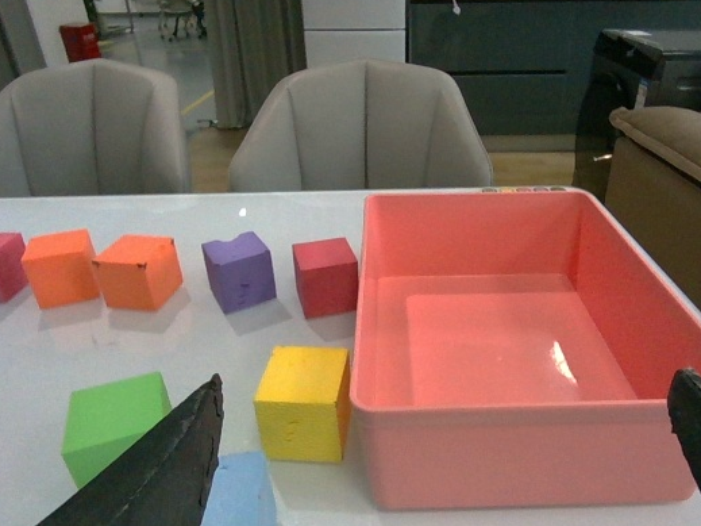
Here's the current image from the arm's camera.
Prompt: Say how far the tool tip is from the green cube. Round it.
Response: Around 33 centimeters, I'd say.

